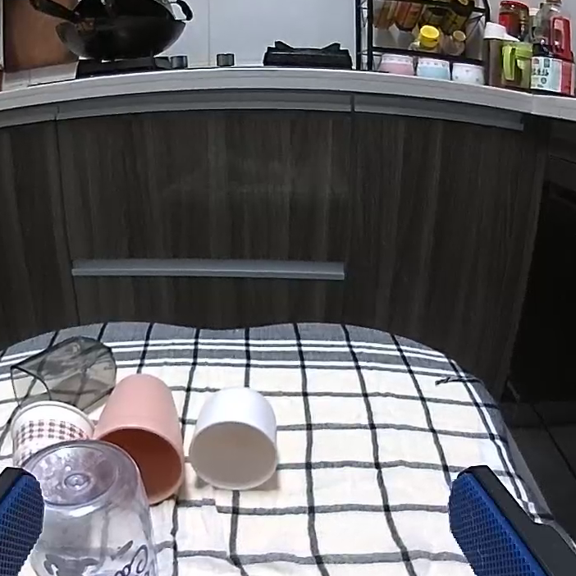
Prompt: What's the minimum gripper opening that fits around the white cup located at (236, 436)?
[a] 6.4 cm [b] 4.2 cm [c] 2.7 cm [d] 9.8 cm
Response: a

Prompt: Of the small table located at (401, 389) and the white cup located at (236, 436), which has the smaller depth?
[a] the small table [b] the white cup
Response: b

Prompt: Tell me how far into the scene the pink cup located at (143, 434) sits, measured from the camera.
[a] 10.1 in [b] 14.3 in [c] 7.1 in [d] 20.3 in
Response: b

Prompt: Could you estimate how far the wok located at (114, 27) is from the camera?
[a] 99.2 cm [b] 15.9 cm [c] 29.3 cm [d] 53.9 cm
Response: a

